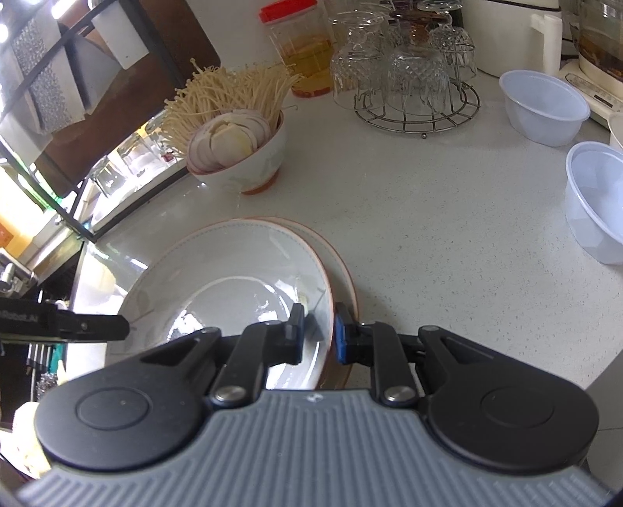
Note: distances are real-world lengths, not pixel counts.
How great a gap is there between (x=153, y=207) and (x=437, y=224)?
385mm

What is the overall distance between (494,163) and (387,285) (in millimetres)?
171

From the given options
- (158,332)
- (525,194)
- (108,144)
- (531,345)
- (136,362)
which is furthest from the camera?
(108,144)

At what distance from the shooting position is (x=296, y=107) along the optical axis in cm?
42.1

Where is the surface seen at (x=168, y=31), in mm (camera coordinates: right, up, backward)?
(-216, 305, -303)

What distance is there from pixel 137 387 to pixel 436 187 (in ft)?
0.87

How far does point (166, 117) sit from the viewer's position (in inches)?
11.31

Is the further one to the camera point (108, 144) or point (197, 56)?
point (108, 144)

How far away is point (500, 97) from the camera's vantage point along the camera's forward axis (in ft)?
0.98

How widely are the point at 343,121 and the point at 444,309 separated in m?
0.27

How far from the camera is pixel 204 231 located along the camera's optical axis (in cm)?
20.8

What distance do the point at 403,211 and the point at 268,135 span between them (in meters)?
0.14

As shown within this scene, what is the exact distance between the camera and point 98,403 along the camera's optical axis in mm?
41

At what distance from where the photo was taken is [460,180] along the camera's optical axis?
0.24 metres

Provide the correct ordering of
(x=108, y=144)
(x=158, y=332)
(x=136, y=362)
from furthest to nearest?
(x=108, y=144), (x=158, y=332), (x=136, y=362)

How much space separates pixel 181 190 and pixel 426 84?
348 millimetres

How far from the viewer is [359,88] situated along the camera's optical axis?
0.965 feet

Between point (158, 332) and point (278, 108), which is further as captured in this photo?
point (278, 108)

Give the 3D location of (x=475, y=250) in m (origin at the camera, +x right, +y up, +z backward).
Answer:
(0.126, -0.010, -0.203)

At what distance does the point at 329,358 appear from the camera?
4.75 inches

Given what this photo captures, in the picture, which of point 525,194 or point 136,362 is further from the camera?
point 525,194

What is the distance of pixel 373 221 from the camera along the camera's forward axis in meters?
0.25

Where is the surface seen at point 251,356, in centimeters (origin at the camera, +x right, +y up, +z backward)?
(-1.7, -3.2, -7.2)
